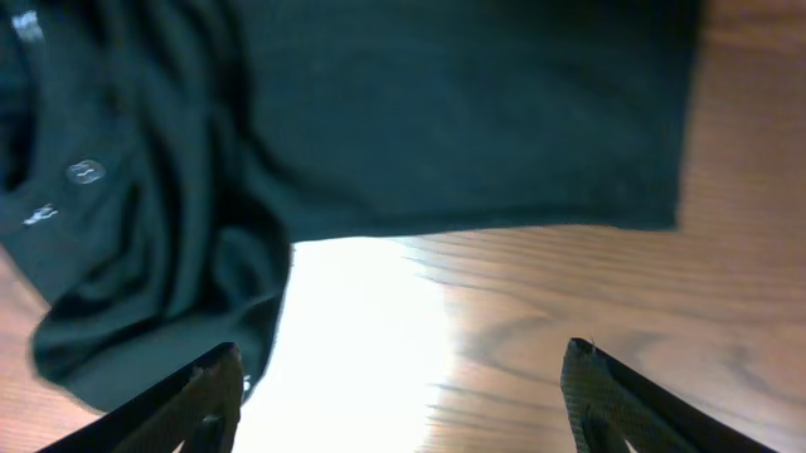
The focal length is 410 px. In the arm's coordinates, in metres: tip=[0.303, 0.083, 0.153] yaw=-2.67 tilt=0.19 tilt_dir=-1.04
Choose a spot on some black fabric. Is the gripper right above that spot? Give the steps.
Black fabric: at (286, 121)
Where the gripper would land: (404, 216)
Gap right in the image ≈ -0.070 m
Gap up in the image ≈ 0.058 m
Image right, in the arm's axes = (cos(yaw), sin(yaw)) = (cos(-2.67), sin(-2.67)) = (-0.891, -0.454)
Image up, in the arm's axes = (-sin(yaw), cos(yaw)) = (0.454, -0.891)
Move = gap right × image right + gap up × image up = -0.070 × (-0.891, -0.454) + 0.058 × (0.454, -0.891) = (0.089, -0.020) m
Target = tip + move = (0.303, 0.083) + (0.089, -0.020) = (0.392, 0.063) m
Distance to move = √(0.089² + (-0.020)²) = 0.091 m
Lined up (within 0.02 m)? 0.091 ≥ 0.02, so no
